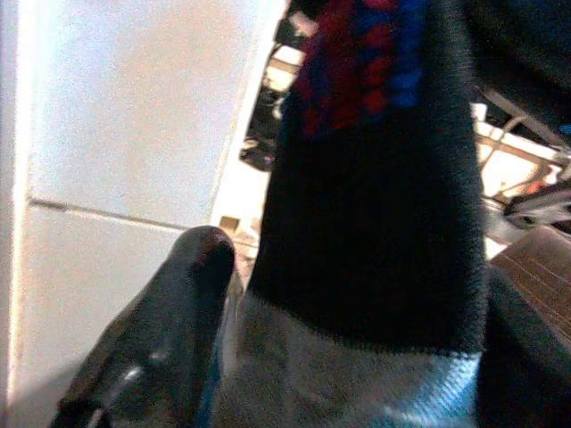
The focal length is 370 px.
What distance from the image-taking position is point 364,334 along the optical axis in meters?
0.063

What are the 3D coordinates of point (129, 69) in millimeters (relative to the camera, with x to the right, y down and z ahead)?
(-93, -85, 212)

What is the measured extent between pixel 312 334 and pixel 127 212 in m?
0.223

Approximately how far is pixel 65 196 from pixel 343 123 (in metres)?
0.231

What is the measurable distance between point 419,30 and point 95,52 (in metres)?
0.200

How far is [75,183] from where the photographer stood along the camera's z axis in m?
0.237

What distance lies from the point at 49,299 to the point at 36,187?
9.5cm

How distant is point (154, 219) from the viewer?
0.873 feet

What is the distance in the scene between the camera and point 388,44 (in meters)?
0.066

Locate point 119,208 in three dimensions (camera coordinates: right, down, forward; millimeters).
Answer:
(-119, -4, 254)

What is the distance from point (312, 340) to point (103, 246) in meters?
0.241

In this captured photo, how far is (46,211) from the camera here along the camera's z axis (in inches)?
9.49

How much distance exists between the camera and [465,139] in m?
0.060

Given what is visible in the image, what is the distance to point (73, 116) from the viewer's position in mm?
216

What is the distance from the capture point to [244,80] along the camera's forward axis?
23.7cm

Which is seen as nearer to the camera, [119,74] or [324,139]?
[324,139]

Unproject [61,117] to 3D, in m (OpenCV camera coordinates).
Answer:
(-0.135, -0.057, 0.214)

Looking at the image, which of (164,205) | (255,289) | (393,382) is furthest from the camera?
(164,205)

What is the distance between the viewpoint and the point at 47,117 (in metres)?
0.212

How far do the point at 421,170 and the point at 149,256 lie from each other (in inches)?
10.17

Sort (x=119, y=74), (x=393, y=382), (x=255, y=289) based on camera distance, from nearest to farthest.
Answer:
(x=393, y=382) → (x=255, y=289) → (x=119, y=74)

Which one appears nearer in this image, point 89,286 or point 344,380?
point 344,380

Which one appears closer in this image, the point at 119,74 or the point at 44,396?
the point at 119,74
